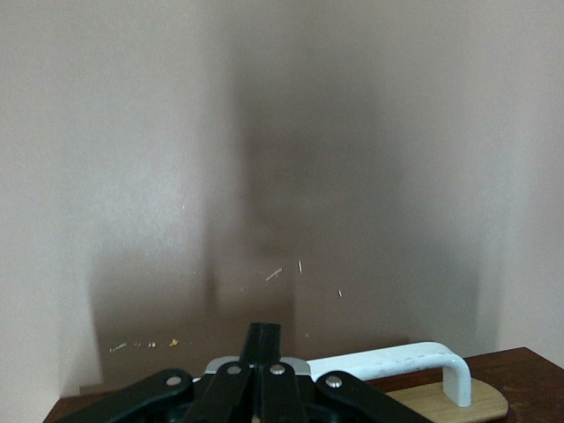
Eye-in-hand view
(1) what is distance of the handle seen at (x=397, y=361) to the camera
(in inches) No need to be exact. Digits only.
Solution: 9
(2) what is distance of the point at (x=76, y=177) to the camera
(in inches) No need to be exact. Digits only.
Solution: 10
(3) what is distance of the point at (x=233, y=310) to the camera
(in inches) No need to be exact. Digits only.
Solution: 12
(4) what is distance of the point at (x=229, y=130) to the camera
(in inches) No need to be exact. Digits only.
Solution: 11
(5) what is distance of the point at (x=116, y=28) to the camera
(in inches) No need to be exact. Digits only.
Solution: 10
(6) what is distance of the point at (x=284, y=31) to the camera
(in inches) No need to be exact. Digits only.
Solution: 11
